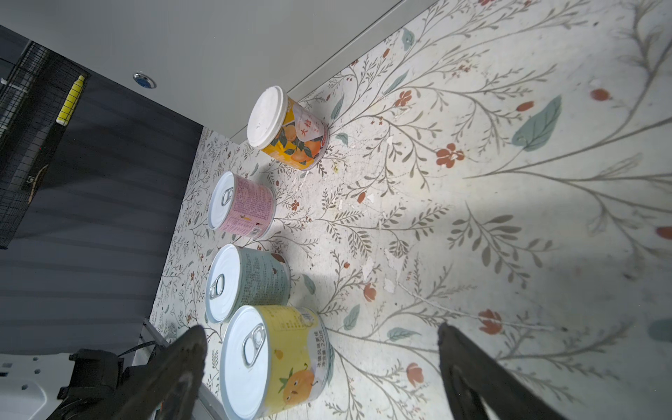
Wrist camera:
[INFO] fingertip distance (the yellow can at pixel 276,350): 9.5 cm
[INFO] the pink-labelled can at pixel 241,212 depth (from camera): 29.4 cm
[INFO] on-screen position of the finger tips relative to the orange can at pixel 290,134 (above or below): below
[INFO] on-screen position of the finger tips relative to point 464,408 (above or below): above
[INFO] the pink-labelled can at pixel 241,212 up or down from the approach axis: down
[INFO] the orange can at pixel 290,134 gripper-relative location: 3.3 cm left; 3.7 cm up; 19.4 cm forward
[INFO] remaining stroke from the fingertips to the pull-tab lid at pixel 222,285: 12.3 cm
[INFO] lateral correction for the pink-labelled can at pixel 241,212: left
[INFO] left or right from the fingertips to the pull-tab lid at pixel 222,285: left
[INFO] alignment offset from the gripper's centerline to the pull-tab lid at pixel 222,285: 10.3 cm left; 9.3 cm down
